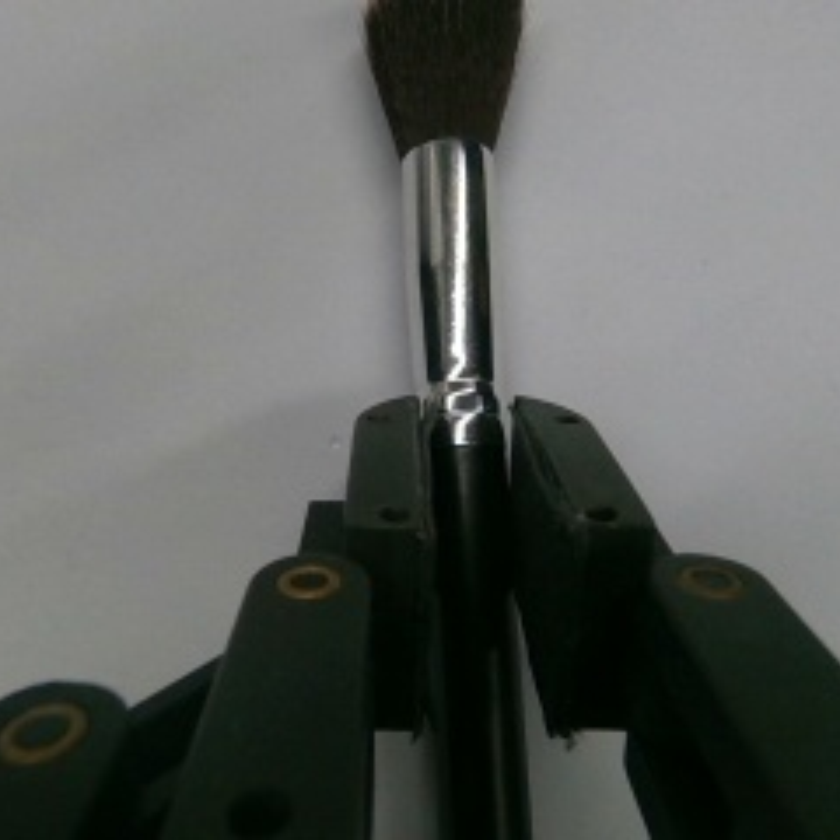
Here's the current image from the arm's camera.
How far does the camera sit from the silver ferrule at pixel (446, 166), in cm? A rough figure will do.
10 centimetres.
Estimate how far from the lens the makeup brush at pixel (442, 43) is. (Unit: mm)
103 millimetres.
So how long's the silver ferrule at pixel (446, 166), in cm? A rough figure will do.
4 centimetres.
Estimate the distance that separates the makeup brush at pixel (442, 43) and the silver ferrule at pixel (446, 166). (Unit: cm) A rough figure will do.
2 centimetres.
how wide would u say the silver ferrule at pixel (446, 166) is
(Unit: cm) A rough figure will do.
1 centimetre.
